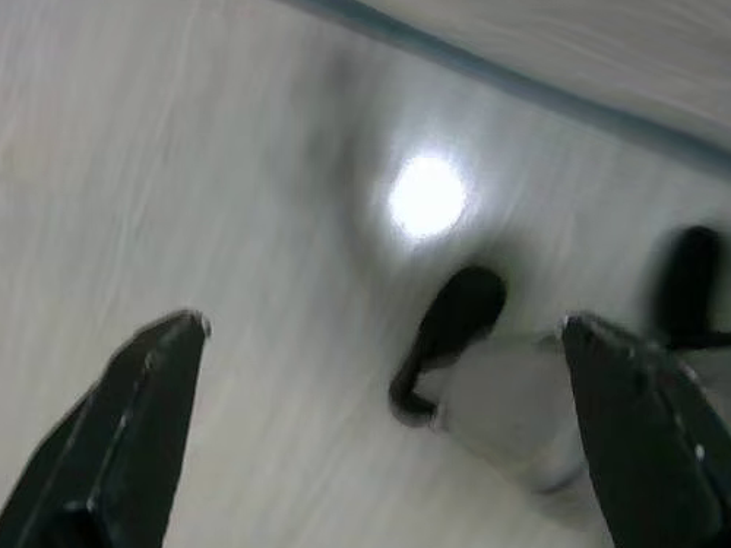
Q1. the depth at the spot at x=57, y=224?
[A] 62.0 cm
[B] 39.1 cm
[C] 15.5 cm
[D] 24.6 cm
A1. A

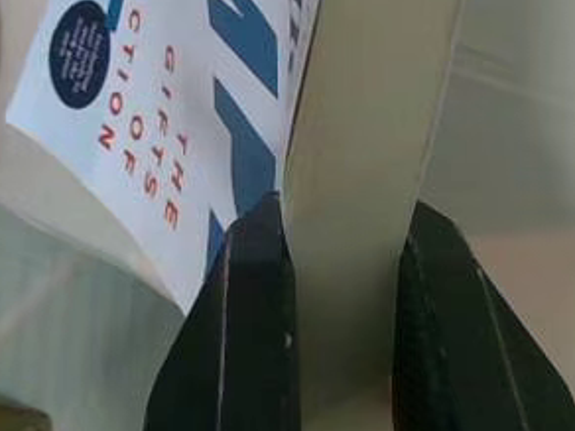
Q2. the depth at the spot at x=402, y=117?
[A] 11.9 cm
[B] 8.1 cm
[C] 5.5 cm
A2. B

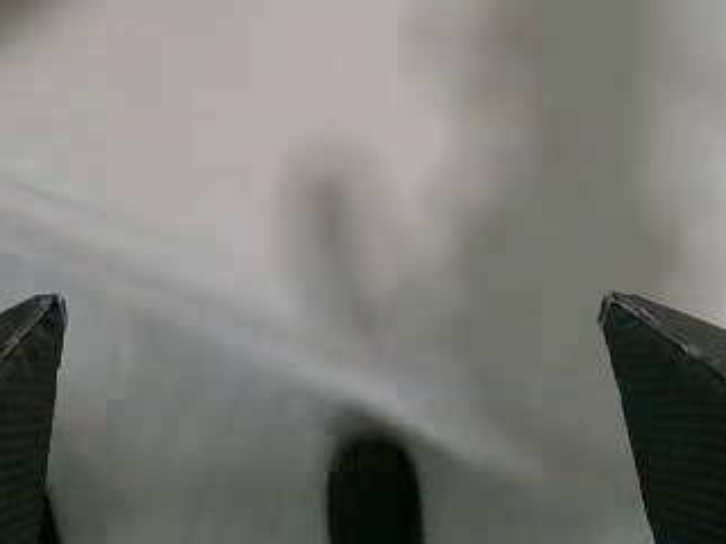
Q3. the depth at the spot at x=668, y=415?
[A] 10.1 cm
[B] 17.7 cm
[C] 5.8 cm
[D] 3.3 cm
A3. A

